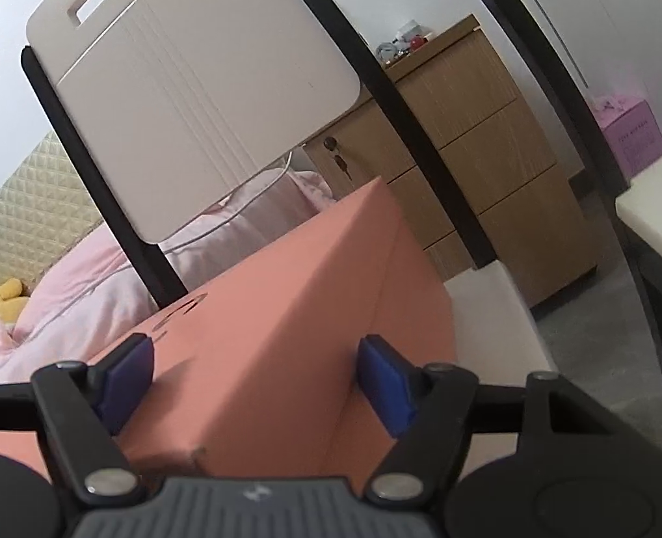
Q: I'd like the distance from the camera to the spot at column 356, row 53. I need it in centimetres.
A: 39.7
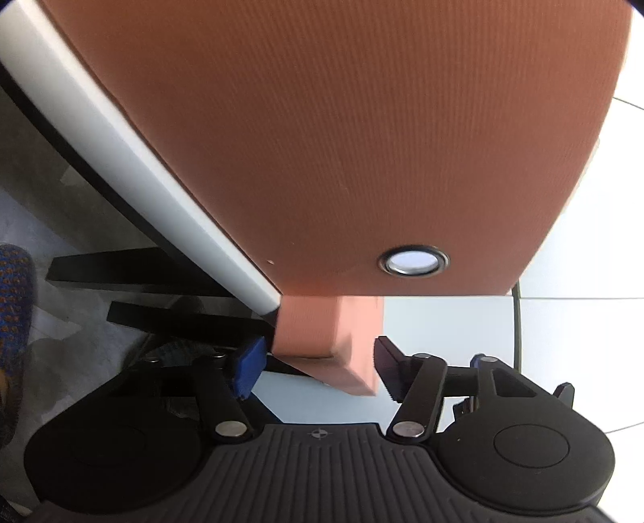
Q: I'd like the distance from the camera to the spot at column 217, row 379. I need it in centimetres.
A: 8.5
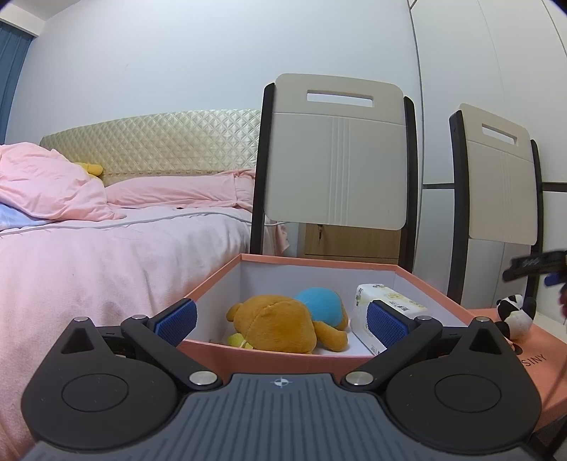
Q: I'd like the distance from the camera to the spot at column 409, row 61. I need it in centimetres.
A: 124.1
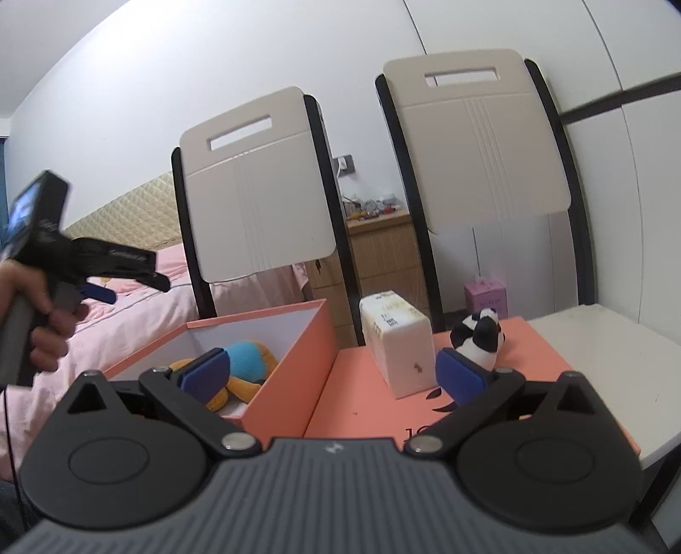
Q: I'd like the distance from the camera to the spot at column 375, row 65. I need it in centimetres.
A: 124.9
